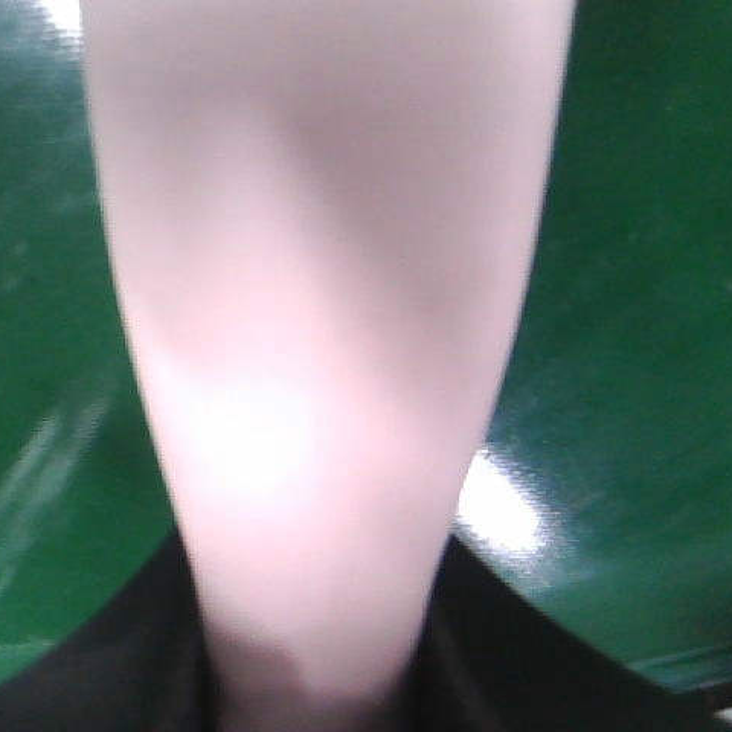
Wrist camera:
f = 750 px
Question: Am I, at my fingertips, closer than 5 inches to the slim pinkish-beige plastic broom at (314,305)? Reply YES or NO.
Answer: YES

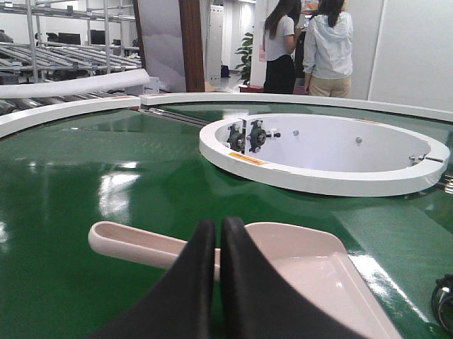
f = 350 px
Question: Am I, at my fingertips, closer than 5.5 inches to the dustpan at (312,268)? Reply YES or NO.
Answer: NO

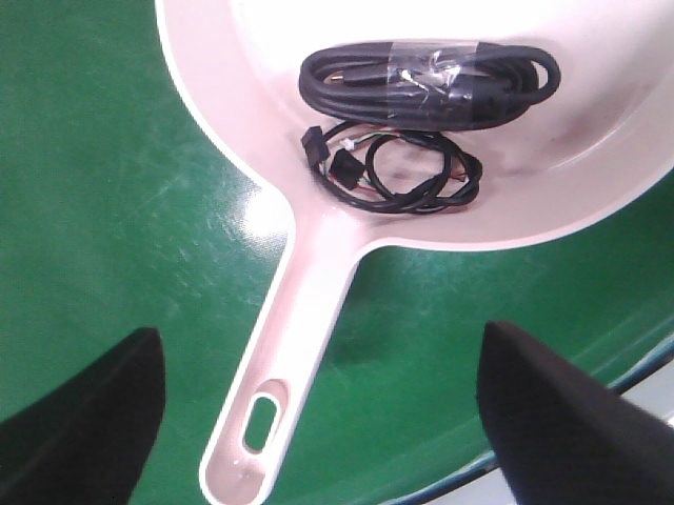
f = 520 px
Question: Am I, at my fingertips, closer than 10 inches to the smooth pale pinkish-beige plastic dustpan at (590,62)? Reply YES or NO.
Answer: YES

